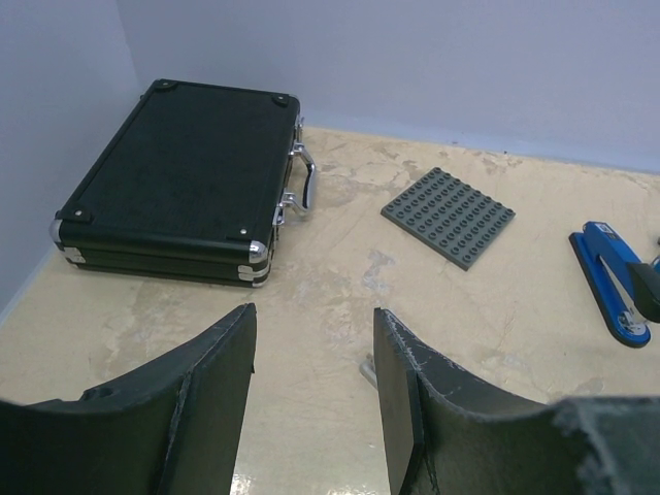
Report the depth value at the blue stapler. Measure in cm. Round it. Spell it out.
Forty-five centimetres.

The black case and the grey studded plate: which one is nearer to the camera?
The black case.

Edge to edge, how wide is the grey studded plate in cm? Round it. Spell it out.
Thirteen centimetres.

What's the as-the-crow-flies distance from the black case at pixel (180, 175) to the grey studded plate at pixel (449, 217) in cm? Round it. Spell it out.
Thirty-two centimetres.

